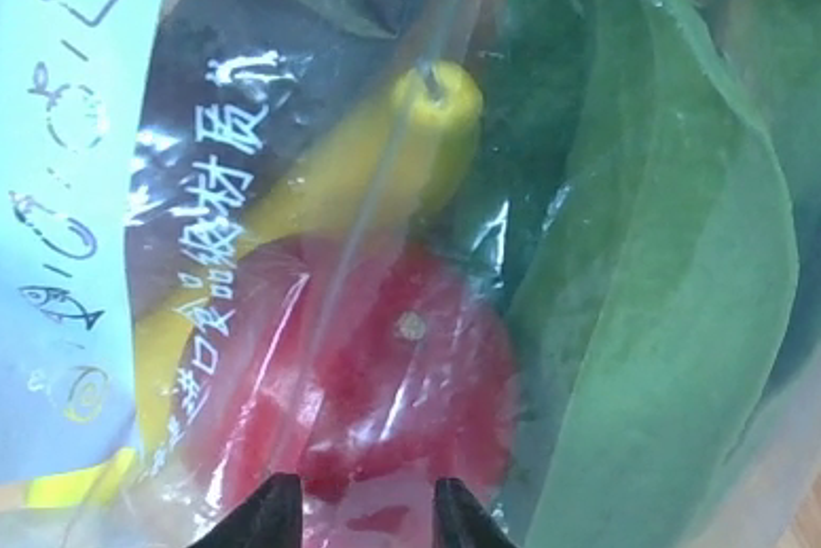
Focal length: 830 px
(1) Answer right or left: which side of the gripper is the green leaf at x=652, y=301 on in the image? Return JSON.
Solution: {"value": "right"}
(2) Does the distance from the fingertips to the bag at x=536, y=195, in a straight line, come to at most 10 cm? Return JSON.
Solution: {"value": true}
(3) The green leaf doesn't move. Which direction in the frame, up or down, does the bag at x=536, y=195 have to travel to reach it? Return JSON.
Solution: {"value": "down"}
